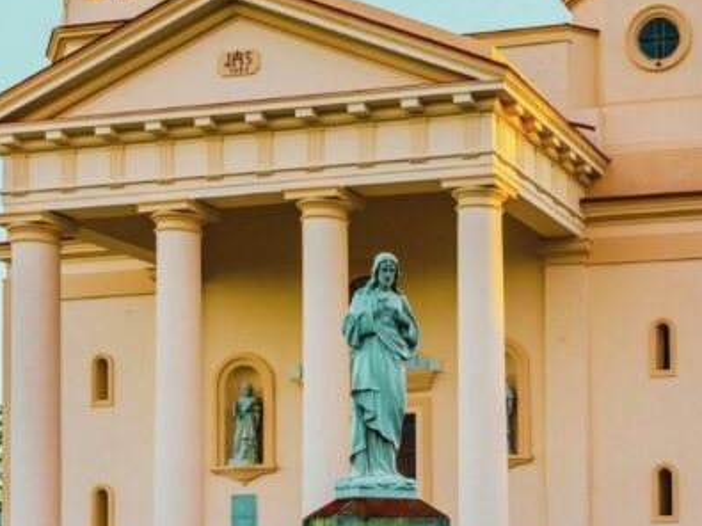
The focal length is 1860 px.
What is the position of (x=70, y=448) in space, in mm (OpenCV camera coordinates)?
(-4704, 3108, 31930)

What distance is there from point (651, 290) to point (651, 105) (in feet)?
10.0

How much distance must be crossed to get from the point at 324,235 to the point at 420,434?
493cm

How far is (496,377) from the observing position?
25.7m

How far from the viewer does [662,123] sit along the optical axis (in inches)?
1168

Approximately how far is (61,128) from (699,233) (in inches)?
391

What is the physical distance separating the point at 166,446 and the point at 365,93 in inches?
224

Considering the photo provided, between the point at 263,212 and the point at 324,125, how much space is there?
4165 millimetres

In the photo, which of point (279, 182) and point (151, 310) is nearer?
point (279, 182)

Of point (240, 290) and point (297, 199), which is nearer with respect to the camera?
point (297, 199)

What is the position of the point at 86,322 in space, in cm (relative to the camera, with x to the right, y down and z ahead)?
(-449, 100, 3219)

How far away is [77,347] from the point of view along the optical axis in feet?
105

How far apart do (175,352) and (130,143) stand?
124 inches

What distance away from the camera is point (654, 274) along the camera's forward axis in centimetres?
2917

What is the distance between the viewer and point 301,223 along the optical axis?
29.2 m

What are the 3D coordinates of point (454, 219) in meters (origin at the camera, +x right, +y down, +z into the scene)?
(1.64, -0.69, 29.57)

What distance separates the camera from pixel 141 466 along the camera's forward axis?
102ft

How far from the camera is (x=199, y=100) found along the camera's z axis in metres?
27.0

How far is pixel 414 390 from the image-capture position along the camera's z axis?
29701 mm

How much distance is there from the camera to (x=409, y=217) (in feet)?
97.6

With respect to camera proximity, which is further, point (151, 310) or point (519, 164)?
point (151, 310)
